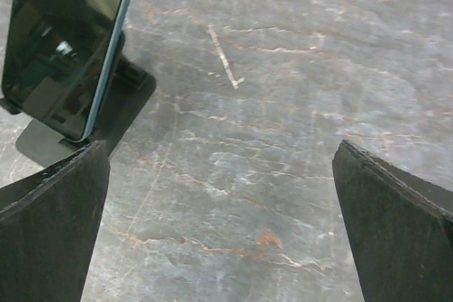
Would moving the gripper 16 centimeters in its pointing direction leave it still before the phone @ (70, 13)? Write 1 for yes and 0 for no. 0
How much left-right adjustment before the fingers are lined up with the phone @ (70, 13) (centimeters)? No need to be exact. 9 centimeters left.
